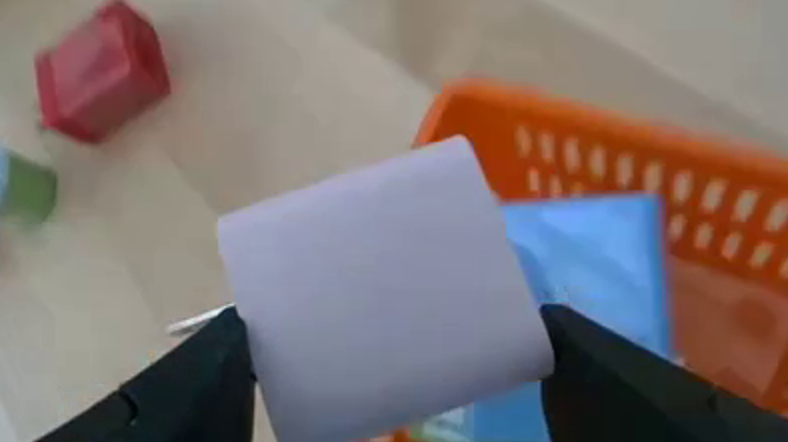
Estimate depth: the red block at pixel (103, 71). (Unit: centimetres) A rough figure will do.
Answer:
Roughly 29 centimetres.
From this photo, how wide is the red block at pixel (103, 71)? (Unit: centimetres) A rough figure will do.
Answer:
Roughly 6 centimetres.
